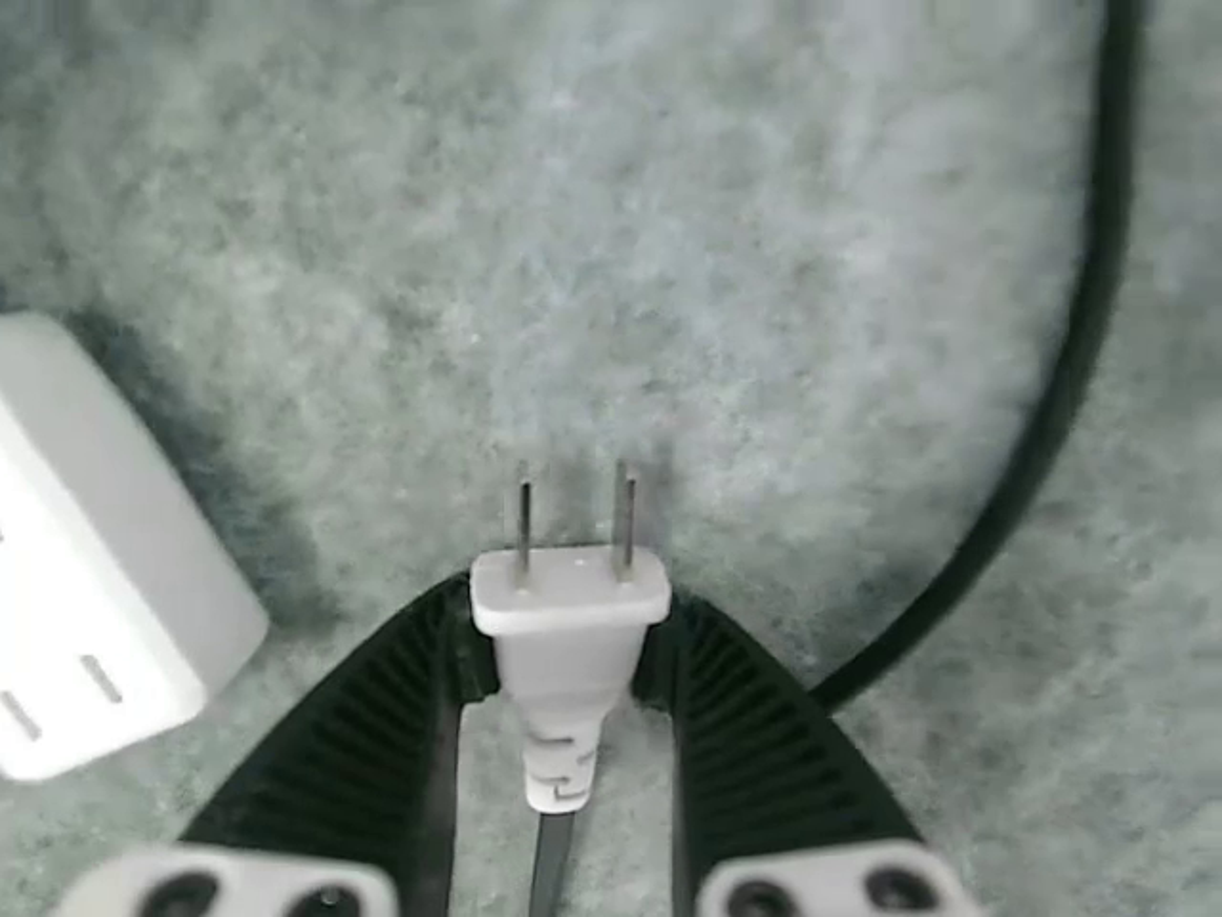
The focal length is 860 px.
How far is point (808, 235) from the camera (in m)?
0.098
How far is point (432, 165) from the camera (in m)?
0.095
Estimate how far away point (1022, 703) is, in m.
0.125
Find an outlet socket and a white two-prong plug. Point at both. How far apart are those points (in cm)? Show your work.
Outlet socket: at (86, 572), depth ≈ 9.4 cm
White two-prong plug: at (566, 629), depth ≈ 10.4 cm
Difference across the image ≈ 5.2 cm
Depth difference = 10.4 - 9.4 = 1.0 cm
Distance = √(difference across the image² + depth difference²) = √(5.2² + 1.0²) = 5.3 cm
